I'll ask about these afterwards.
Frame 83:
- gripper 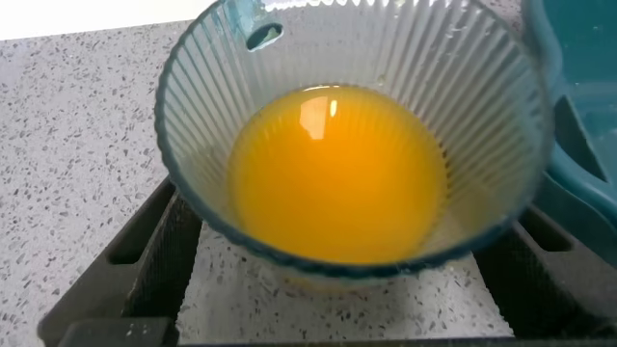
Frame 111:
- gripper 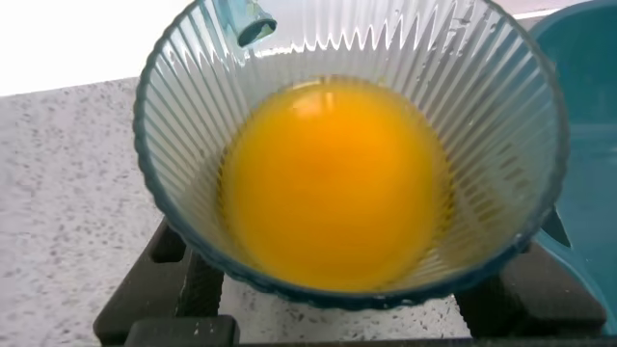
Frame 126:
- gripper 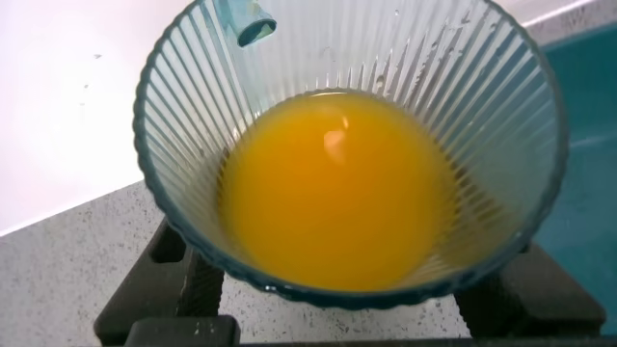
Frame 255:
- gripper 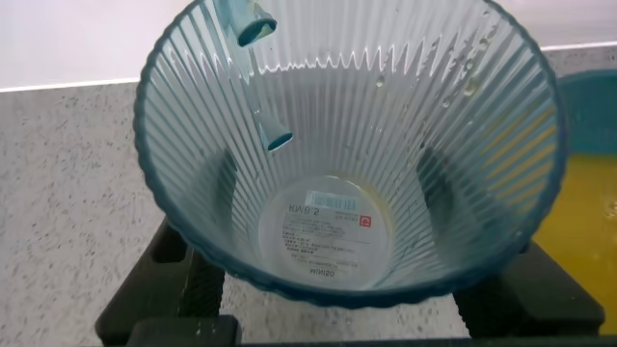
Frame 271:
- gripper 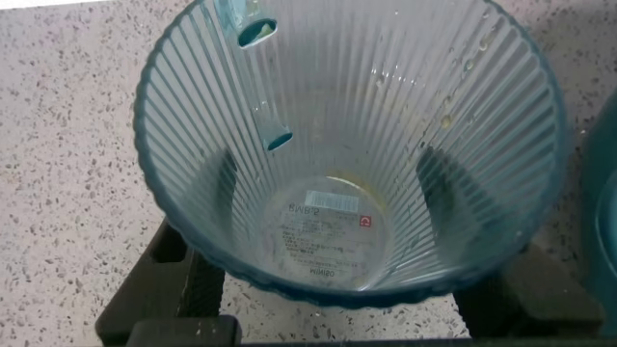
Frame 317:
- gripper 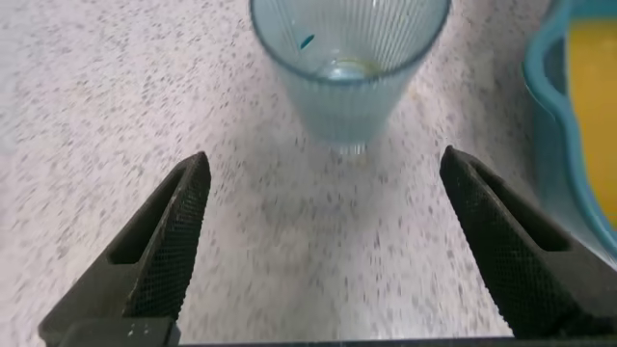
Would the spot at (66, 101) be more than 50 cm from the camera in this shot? nope
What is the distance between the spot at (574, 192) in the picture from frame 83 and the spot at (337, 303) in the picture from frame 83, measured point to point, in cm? approx. 10.1 cm
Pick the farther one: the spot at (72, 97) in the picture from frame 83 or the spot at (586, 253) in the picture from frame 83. the spot at (72, 97) in the picture from frame 83
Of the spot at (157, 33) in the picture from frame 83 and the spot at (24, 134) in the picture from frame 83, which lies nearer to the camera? the spot at (24, 134) in the picture from frame 83
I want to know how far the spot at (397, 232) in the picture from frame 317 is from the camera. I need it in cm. approx. 21.0 cm
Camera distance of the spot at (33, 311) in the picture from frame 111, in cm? approx. 18.9 cm
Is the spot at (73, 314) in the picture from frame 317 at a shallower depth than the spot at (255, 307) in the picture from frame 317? yep
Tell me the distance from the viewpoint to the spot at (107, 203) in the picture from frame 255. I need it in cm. approx. 29.9 cm
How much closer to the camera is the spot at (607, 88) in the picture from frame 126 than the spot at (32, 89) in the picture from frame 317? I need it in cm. 7.7 cm
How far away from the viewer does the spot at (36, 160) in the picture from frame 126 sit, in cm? approx. 32.8 cm
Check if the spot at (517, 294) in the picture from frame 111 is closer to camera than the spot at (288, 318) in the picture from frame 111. yep
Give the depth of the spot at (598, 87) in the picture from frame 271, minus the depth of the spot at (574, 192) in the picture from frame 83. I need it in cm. 9.5 cm
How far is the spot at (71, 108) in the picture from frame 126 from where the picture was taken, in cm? approx. 28.0 cm
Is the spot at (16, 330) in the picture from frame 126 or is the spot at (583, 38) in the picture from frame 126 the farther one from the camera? the spot at (16, 330) in the picture from frame 126
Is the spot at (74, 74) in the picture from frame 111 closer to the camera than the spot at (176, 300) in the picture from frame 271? nope
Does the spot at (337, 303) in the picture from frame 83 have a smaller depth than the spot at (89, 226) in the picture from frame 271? yep
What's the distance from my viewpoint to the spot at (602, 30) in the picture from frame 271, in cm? approx. 18.8 cm
